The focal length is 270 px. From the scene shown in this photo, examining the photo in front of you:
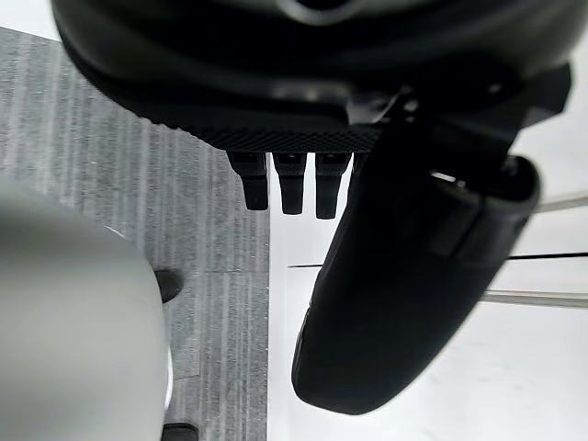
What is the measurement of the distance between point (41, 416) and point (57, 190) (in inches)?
20.25

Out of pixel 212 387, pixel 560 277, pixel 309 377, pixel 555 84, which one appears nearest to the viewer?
pixel 555 84

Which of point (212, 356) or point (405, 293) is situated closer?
point (405, 293)

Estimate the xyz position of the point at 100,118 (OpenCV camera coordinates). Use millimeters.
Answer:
(-395, -224, 524)

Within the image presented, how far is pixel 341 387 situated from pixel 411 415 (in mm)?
287

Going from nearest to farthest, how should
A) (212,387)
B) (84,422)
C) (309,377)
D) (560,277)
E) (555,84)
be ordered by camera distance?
(555,84)
(309,377)
(84,422)
(560,277)
(212,387)

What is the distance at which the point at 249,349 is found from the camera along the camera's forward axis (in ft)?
2.043

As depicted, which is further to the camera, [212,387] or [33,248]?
[212,387]

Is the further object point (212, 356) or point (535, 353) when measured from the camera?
point (212, 356)

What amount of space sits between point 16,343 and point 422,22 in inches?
6.97

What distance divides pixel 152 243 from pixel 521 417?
1.967 feet

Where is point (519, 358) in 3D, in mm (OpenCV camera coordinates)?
(160, 93, 206)

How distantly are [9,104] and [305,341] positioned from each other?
2.266ft

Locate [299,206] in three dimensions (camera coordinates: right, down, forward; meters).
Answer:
(-0.004, -0.017, 0.161)

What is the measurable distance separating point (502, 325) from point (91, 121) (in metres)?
0.696

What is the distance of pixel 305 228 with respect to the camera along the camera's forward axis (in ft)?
1.714

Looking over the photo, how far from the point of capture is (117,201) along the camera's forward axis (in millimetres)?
526

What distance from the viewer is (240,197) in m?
0.652

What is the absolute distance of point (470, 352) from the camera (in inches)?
9.37

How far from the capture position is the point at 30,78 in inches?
18.60

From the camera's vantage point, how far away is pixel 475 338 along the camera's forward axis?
23.5cm

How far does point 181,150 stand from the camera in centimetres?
59.8

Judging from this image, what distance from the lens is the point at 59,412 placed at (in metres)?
0.122
